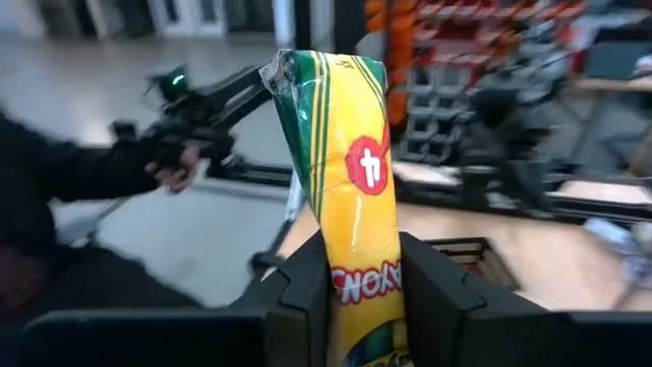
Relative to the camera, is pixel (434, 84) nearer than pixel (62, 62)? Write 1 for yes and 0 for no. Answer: 1
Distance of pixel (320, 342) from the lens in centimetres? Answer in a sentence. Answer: Pixel (320, 342) lies at roughly 7.6 cm from the camera.
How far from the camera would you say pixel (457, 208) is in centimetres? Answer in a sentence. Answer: The estimated depth of pixel (457, 208) from the camera is 69.5 cm.
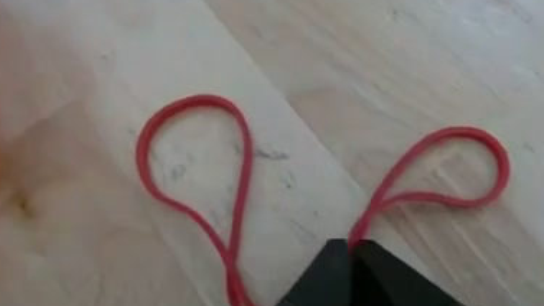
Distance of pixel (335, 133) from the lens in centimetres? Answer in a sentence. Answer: Pixel (335, 133) lies at roughly 10.7 cm from the camera.
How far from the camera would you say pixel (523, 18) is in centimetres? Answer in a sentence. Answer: The estimated depth of pixel (523, 18) from the camera is 11.3 cm.
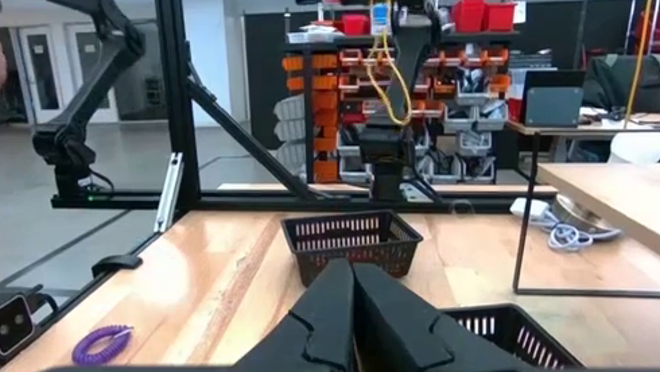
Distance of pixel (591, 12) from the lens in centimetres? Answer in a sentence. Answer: Pixel (591, 12) lies at roughly 374.3 cm from the camera.
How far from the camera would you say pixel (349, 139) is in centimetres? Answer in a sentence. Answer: The estimated depth of pixel (349, 139) from the camera is 254.1 cm.
